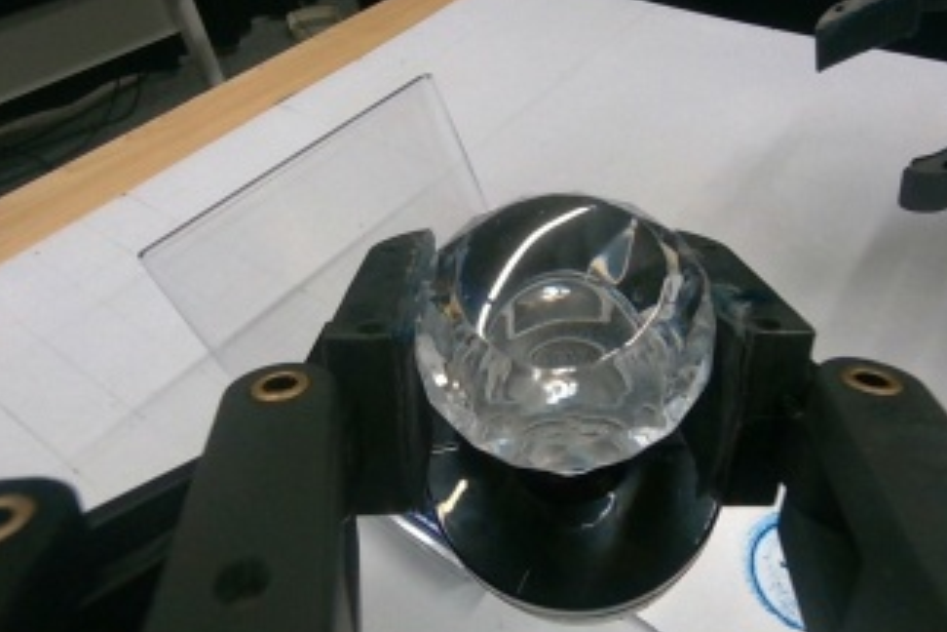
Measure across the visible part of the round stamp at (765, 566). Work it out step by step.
Actual size ≈ 3.0 cm
Opposite edges: (756, 526), (778, 617)
Size in pixels = √((778 − 756)² + (617 − 526)²) = 94 px
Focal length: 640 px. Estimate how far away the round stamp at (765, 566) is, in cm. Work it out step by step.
Depth = focal length × actual size ÷ size in pixels = 640 × 3.0 ÷ 94 = 20.4 cm
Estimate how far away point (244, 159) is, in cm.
39.1
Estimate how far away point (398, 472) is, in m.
0.085
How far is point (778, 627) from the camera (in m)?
0.202
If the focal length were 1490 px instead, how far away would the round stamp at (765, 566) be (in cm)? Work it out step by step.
Depth = focal length × actual size ÷ size in pixels = 1490 × 3.0 ÷ 94 = 47.6 cm
